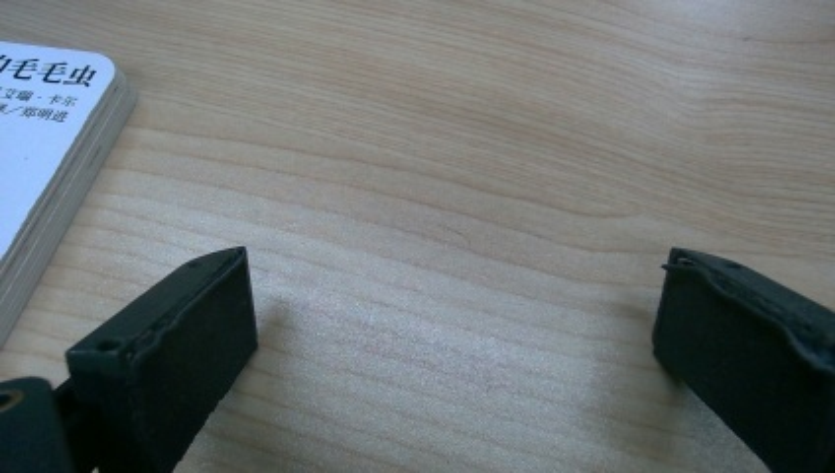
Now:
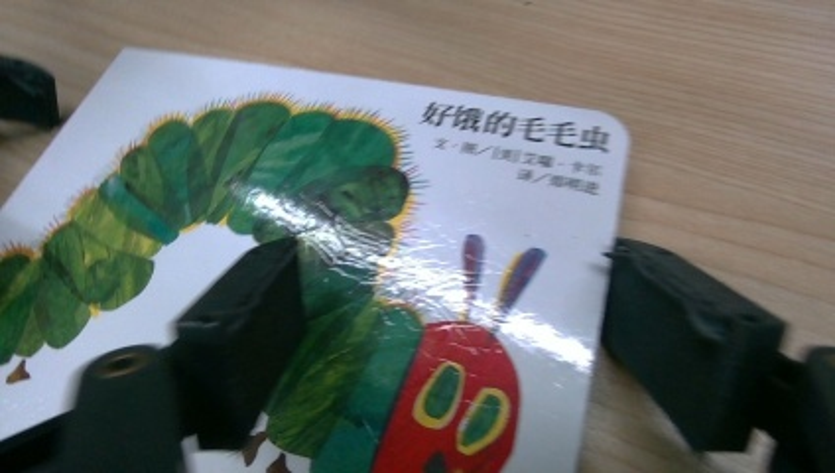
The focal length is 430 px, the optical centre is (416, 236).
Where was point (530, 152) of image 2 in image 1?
[12, 88]
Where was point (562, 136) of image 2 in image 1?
[51, 74]
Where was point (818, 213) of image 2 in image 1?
[279, 130]
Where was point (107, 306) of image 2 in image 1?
out of view
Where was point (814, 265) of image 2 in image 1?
[262, 169]
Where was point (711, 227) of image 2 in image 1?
[194, 148]
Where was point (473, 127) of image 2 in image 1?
out of view
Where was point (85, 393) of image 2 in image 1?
on the gripper
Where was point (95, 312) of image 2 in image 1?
out of view
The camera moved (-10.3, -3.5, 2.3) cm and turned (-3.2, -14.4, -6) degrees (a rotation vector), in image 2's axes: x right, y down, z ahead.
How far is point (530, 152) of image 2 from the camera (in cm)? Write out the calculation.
Match in image 1: (12, 88)
Lens distortion: small
Corrected for the turn = (12, 88) rotated by (3.2, 14.4, 6) degrees = (189, 57)
Parallax in x = 189 − 530 = -341 px
Pixels from centre = 189 − 416 = -227 px
Depth = (focal length × move right − pixels from centre × move ahead) / parallax = (430 × (-10.3) − (-227) × 2.3) / (-341) = (-4429 − (-522.1)) / (-341) = -3906.9 / (-341) = 11.5 cm
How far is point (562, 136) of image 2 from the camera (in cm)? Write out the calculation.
Match in image 1: (51, 74)
Lens distortion: small
Corrected for the turn = (51, 74) rotated by (3.2, 14.4, 6) degrees = (218, 45)
Parallax in x = 218 − 562 = -344 px
Pixels from centre = 218 − 416 = -198 px
Depth = (focal length × move right − pixels from centre × move ahead) / parallax = (430 × (-10.3) − (-198) × 2.3) / (-344) = (-4429 − (-455.4)) / (-344) = -3973.6 / (-344) = 11.6 cm
